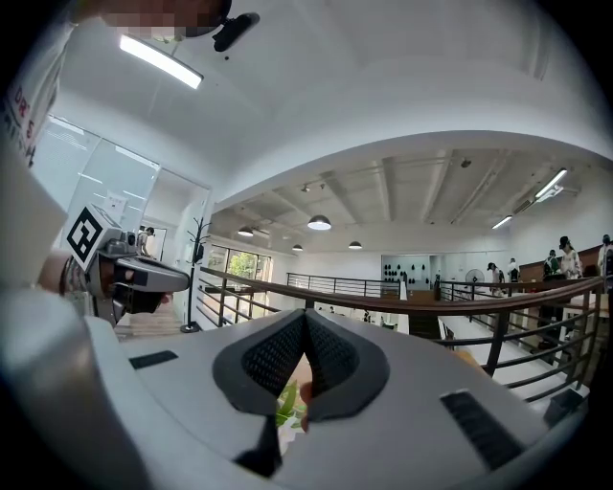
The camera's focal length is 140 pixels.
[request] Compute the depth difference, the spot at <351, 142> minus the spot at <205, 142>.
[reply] -0.97 m.
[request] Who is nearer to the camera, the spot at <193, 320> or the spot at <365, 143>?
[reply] The spot at <365, 143>.
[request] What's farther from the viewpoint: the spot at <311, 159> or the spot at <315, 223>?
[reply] The spot at <315, 223>.
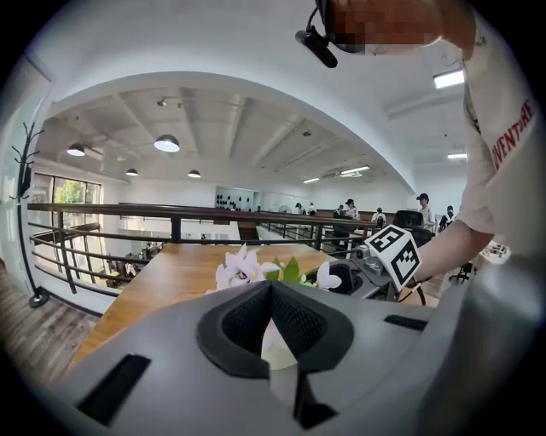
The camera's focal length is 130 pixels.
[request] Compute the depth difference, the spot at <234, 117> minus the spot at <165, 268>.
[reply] 2.91 m.
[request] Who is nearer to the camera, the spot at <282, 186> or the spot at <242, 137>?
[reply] The spot at <242, 137>.
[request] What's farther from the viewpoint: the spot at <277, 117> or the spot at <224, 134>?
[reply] The spot at <224, 134>.
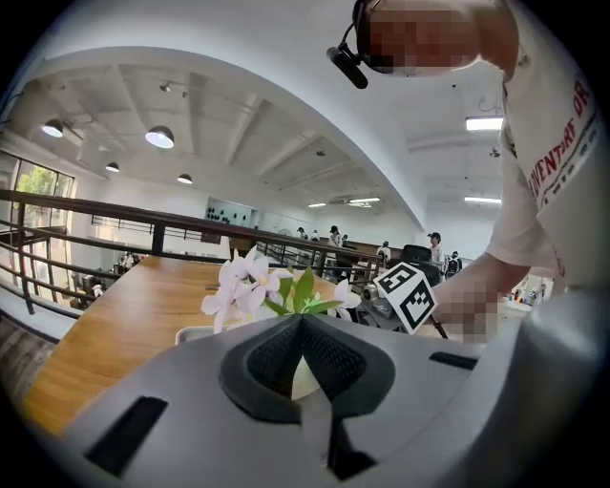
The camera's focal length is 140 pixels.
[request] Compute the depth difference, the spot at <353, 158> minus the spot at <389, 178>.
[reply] -0.34 m.
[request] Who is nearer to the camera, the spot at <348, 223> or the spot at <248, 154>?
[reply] The spot at <248, 154>.
